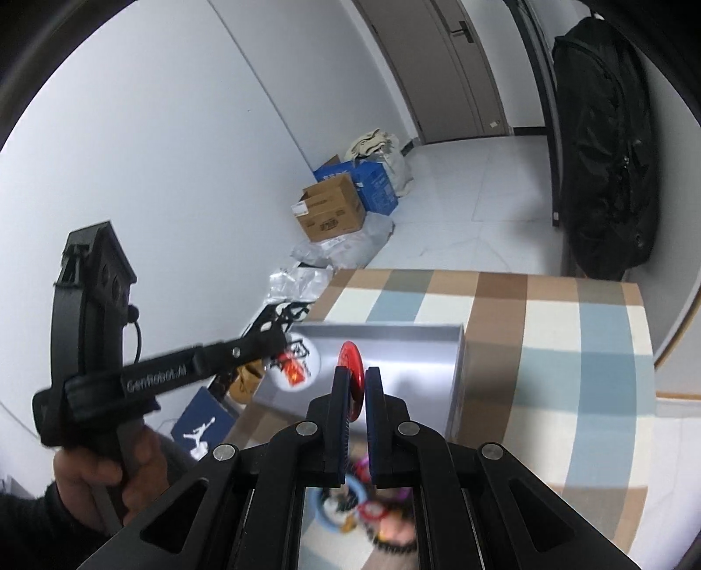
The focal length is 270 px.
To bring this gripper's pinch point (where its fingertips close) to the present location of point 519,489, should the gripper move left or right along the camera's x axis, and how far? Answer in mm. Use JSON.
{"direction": "right", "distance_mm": 43}

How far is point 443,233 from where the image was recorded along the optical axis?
1.112 m

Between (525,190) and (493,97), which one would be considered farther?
(493,97)

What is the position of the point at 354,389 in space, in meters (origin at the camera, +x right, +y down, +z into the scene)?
(-0.001, 0.037, 0.116)

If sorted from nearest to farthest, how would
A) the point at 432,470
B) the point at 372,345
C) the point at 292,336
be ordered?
the point at 432,470
the point at 292,336
the point at 372,345

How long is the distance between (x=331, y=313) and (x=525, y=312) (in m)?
0.249

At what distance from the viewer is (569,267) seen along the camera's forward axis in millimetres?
689

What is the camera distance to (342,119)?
1.411 m

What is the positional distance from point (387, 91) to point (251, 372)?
7.710ft

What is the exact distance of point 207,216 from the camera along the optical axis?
88.8 centimetres

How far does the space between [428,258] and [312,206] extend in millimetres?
535

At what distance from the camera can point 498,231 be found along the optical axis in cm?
97.1

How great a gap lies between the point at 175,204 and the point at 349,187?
73.4 cm

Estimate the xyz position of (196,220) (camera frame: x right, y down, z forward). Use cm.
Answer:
(-60.6, -31.7, 85.1)

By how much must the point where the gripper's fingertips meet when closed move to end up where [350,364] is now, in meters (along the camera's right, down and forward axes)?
(-0.004, -0.009, -0.007)

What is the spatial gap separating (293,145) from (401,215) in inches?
26.39

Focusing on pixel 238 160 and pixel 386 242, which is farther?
pixel 386 242

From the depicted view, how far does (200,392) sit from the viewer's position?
0.855m

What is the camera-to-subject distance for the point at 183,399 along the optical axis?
85.0 centimetres

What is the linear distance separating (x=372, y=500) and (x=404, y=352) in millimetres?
141

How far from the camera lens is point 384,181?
51.72 inches

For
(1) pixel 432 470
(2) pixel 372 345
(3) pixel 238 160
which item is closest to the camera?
(1) pixel 432 470

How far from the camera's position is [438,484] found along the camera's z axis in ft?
0.180

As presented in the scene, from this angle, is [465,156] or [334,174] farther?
[465,156]

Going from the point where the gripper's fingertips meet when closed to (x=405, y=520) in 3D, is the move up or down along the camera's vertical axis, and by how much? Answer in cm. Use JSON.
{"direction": "down", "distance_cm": 12.4}

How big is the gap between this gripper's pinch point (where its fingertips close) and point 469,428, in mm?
135

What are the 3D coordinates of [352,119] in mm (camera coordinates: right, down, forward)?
(-35, -1225, 1483)
